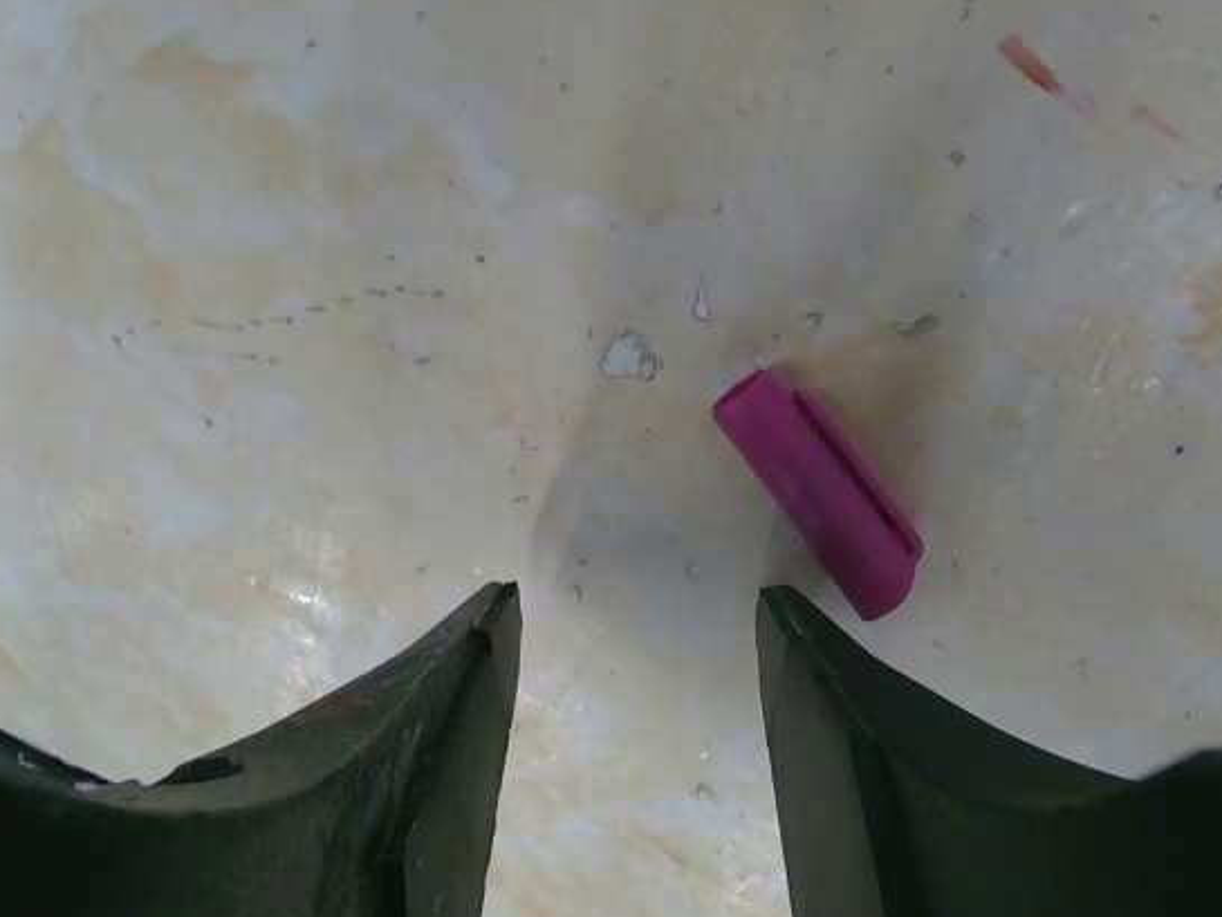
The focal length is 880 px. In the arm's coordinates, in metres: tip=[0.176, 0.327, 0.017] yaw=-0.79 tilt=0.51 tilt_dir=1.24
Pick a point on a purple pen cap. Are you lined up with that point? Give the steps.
Purple pen cap: pixel (785, 433)
Where the gripper would land: (652, 582)
Error right in the image: about 0.022 m
Error up in the image: about 0.033 m
Image right, in the arm's axes = (cos(yaw), sin(yaw)) = (cos(-0.79), sin(-0.79)) = (0.704, -0.710)
Image up, in the arm's axes = (-sin(yaw), cos(yaw)) = (0.710, 0.704)
Move = error right * image right + error up * image up = 0.022 * (0.704, -0.710) + 0.033 * (0.710, 0.704) = (0.039, 0.008) m
New position = tip + move = (0.176, 0.327) + (0.039, 0.008) = (0.215, 0.335) m
Distance to move = sqrt(0.039^2 + 0.008^2) = 0.040 m
Lined up (within 0.02 m)? 0.040 >= 0.02, so no
